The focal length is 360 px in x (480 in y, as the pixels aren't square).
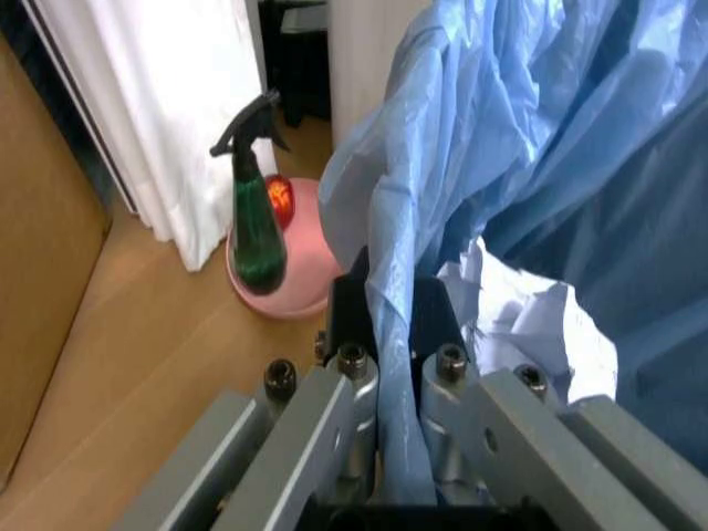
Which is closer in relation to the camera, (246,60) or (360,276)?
(360,276)

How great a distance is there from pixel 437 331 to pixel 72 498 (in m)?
0.523

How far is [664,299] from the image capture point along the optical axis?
0.661 ft

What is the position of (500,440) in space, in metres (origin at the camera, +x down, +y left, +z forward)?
(0.027, -0.031, 0.073)

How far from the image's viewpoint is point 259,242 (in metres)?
0.506

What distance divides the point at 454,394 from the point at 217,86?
1.597ft

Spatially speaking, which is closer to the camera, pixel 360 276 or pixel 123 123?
pixel 360 276

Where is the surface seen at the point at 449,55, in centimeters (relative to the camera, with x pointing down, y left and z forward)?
(-5.4, -3.3, 12.2)

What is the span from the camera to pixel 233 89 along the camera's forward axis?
1.626 feet

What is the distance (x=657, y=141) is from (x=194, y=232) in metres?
0.531

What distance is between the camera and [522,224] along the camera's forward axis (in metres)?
0.210

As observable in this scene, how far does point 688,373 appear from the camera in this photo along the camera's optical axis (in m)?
0.196

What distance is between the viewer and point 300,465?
0.066 metres

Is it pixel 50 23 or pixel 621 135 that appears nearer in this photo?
pixel 621 135

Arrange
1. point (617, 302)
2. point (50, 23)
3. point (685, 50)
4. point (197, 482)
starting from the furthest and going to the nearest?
point (50, 23) > point (617, 302) > point (685, 50) > point (197, 482)

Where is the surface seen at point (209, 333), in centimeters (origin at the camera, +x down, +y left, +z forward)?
(7.5, 21.3, 53.2)

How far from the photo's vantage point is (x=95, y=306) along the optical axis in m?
0.545

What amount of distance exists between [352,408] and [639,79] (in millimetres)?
168

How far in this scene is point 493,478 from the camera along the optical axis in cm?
7.7

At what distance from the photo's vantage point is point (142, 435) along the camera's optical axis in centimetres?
46.4

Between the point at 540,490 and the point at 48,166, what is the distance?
621 mm

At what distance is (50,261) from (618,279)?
0.634 m

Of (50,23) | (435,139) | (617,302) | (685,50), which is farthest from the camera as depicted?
(50,23)
